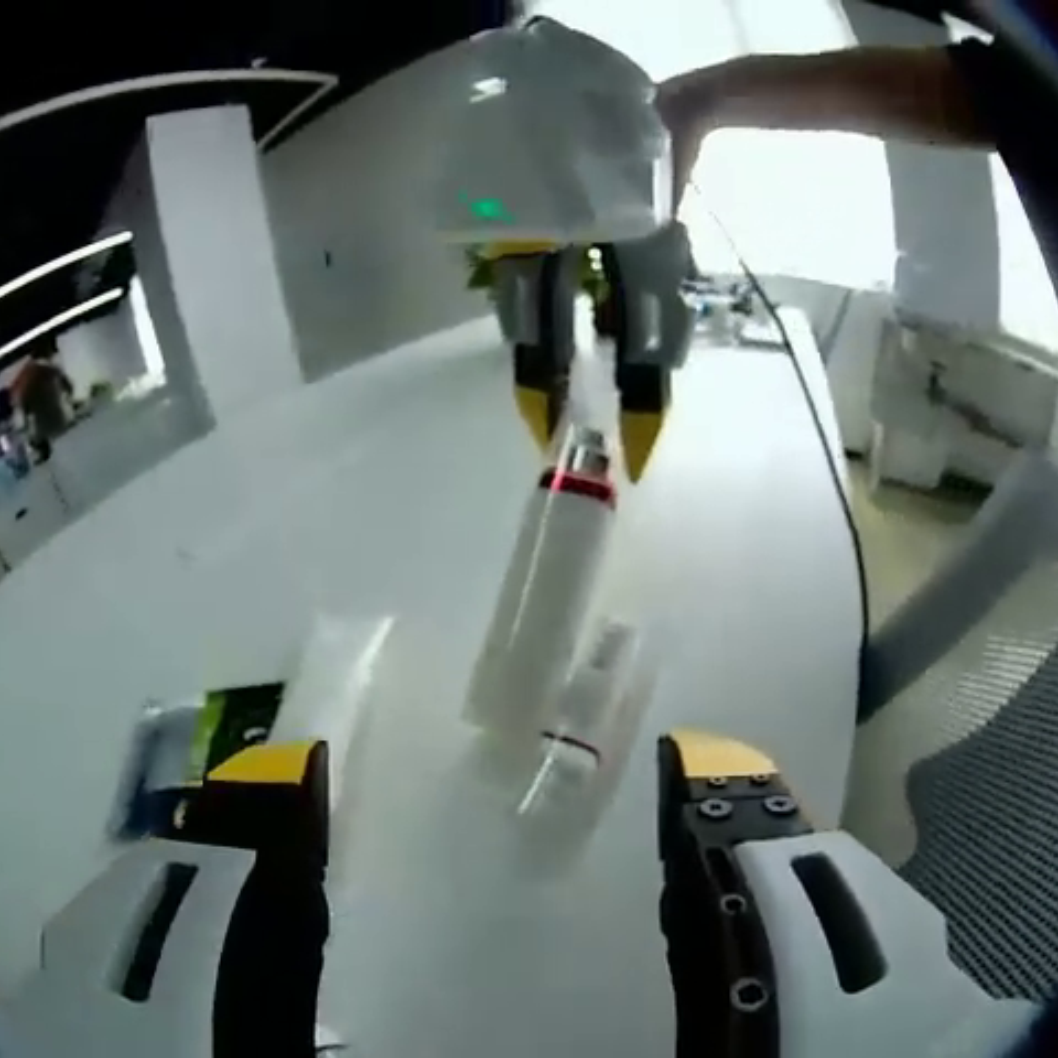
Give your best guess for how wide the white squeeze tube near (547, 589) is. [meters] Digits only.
0.039
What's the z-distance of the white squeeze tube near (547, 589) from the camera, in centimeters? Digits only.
19.6
